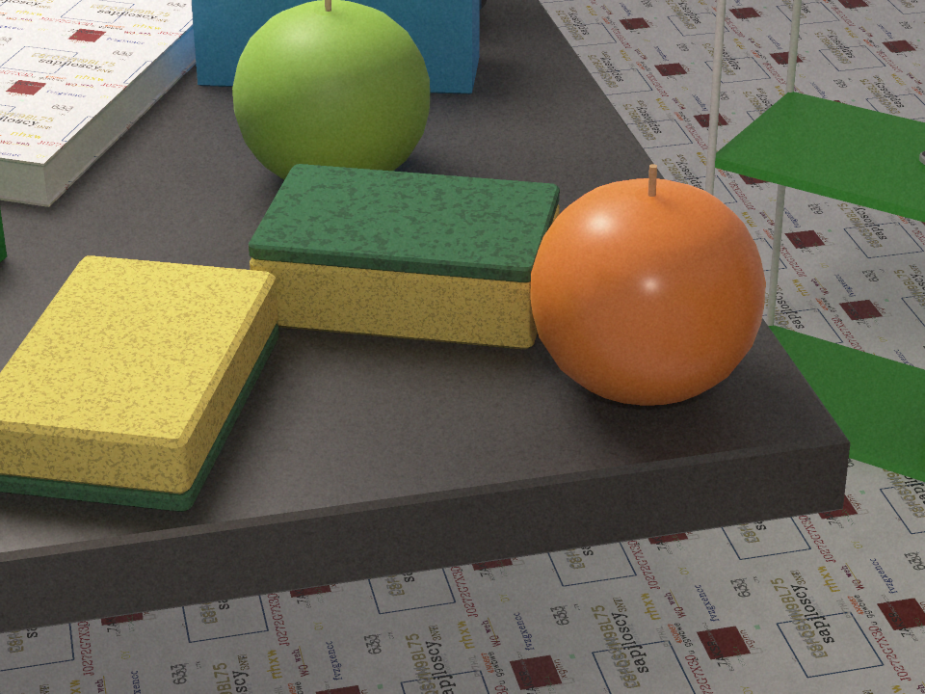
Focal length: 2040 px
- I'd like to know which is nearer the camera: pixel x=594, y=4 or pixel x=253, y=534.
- Pixel x=253, y=534, I think.
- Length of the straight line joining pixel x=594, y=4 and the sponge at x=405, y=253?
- 249.9 cm or so.
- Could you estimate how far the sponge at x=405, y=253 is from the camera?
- I'd say 69.2 cm.
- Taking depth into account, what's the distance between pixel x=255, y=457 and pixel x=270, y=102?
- I get 17.3 cm.
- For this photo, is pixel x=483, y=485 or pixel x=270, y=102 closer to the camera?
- Pretty sure it's pixel x=483, y=485.
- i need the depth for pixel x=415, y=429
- The depth is 66.0 cm.
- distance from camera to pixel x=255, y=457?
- It's roughly 64.7 cm from the lens.
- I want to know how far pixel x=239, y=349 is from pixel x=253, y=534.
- It comes to 6.9 cm.
